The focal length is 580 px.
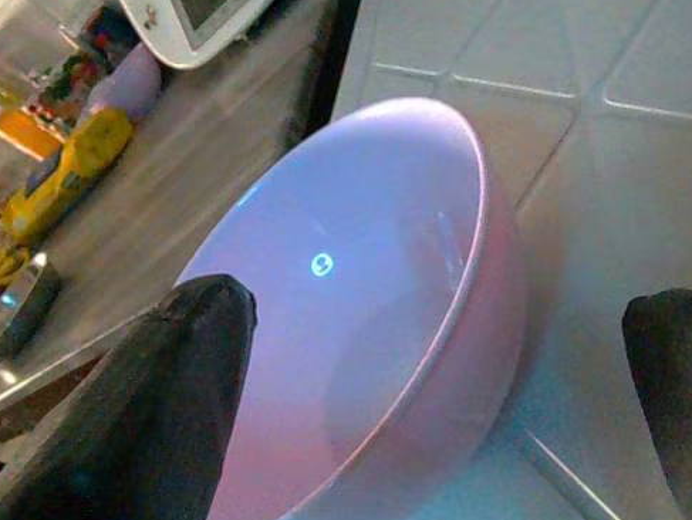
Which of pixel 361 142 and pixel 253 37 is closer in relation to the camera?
pixel 361 142

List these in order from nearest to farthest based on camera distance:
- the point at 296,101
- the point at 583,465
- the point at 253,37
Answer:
the point at 583,465
the point at 296,101
the point at 253,37

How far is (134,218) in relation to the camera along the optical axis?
2.052 feet

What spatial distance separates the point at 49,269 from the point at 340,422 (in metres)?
0.61

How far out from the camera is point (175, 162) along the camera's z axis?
62.3 centimetres

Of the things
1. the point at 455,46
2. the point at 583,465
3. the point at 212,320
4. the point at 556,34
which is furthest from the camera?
the point at 455,46

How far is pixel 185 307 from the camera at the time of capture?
0.273 ft

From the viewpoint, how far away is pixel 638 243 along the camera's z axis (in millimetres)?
156

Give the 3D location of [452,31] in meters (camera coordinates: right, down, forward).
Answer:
(0.060, -0.129, 0.325)

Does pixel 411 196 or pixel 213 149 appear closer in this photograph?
pixel 411 196

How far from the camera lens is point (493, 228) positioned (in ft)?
0.39

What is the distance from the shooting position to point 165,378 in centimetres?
7.0

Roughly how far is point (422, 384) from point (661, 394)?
3.9 cm

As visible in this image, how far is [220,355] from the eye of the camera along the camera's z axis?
0.281ft

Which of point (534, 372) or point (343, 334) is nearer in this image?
point (534, 372)

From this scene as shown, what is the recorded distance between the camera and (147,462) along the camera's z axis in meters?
0.06

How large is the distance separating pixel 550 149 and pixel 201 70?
0.68 meters

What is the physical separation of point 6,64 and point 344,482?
1253 mm

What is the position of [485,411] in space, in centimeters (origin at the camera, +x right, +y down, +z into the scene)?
(3.1, 3.3, 12.4)

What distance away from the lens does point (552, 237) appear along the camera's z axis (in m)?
0.18

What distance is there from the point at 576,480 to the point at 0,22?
4.085 feet

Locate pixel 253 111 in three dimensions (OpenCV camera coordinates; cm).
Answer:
(-8.1, -13.1, 51.5)

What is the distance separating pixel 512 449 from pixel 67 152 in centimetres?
86.6
